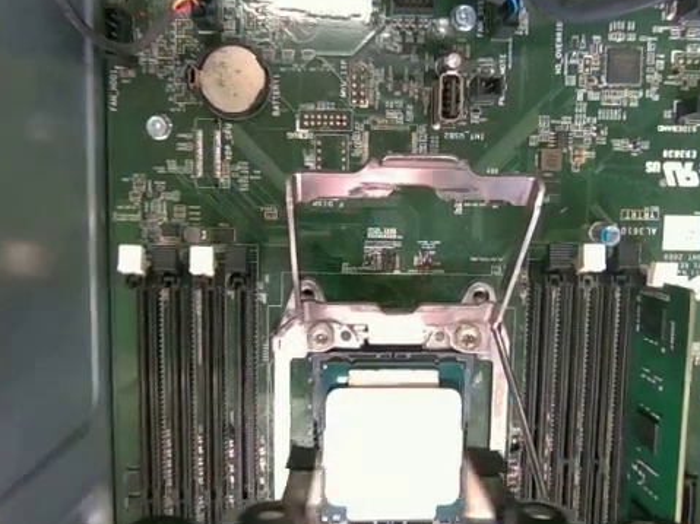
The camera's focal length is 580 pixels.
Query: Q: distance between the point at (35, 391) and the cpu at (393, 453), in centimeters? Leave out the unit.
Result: 10.4
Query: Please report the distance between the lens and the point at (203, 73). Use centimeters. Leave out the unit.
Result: 17.4
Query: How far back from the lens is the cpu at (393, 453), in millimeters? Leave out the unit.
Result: 185
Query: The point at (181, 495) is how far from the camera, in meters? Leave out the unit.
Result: 0.192
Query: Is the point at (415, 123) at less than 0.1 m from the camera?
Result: Nope
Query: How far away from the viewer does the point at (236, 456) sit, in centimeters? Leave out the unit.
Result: 19.1
